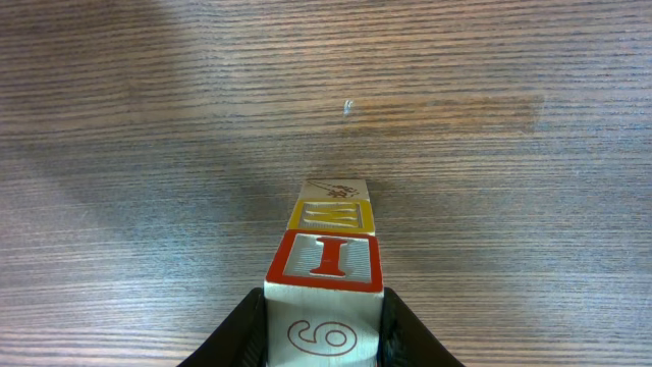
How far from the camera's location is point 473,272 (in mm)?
178

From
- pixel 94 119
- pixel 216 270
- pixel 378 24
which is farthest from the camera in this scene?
pixel 216 270

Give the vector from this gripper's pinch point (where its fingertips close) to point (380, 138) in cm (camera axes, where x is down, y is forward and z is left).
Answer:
(-5.6, 6.4, -2.8)

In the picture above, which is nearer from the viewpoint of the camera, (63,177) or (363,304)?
(363,304)

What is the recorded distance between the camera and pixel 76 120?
0.164 meters

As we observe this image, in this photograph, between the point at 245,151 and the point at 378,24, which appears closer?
the point at 378,24

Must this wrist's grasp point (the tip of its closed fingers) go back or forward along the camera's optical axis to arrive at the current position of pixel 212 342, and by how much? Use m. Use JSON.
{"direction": "back", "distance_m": 0.032}

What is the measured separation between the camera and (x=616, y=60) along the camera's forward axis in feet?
0.467

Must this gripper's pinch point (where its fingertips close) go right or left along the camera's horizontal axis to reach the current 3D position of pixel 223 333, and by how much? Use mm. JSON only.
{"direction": "left", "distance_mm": 20}

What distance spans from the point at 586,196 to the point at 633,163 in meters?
0.024

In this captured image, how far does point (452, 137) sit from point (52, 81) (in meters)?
0.195

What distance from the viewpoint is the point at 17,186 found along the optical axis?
6.99 inches

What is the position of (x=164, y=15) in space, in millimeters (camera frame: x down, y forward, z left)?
(-75, 147, 71)

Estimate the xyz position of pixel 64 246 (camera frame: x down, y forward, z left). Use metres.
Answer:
(0.037, 0.188, 0.148)

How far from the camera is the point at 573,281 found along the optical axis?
17.6 centimetres

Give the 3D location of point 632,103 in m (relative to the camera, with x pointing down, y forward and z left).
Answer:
(-0.035, 0.147, -0.139)

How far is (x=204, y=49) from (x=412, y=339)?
145 millimetres

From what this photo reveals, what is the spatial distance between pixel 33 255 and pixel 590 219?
306 millimetres

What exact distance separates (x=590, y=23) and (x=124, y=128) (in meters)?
0.218

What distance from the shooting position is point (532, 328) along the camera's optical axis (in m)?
0.187

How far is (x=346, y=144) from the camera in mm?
160

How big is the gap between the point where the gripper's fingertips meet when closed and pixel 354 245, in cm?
1.9

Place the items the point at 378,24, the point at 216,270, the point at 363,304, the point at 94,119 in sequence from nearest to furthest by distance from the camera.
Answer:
the point at 363,304
the point at 378,24
the point at 94,119
the point at 216,270

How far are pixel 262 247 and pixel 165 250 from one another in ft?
0.182

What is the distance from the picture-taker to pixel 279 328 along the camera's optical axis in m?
0.083

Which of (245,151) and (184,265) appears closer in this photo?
(245,151)

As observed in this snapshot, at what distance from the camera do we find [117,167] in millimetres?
171
